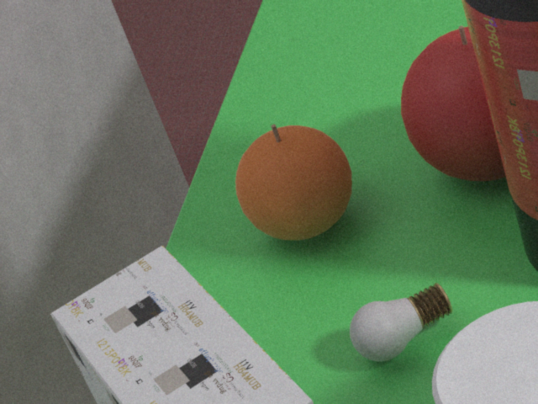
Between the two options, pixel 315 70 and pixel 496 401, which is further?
pixel 315 70

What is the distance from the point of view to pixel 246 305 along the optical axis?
781mm

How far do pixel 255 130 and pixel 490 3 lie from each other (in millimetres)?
290

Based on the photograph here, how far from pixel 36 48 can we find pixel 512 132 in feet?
2.044

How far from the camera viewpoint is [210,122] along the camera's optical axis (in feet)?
6.657

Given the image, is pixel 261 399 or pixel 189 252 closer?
pixel 261 399

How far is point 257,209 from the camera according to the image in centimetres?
78.2

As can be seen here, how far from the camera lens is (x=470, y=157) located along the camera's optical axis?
763 millimetres

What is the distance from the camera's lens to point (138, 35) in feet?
7.426

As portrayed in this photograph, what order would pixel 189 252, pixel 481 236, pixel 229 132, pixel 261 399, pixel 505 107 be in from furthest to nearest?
pixel 229 132 → pixel 189 252 → pixel 481 236 → pixel 505 107 → pixel 261 399

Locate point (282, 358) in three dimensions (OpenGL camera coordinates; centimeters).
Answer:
(0.6, -7.6, -74.4)

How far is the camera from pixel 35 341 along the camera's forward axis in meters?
1.180

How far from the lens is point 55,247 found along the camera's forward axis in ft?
4.006

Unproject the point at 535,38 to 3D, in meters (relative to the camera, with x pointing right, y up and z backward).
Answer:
(0.110, 0.068, -0.629)

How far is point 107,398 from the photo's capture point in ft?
2.198

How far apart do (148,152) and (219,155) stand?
0.518 metres

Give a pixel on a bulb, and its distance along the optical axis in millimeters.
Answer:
(396, 322), 706 millimeters
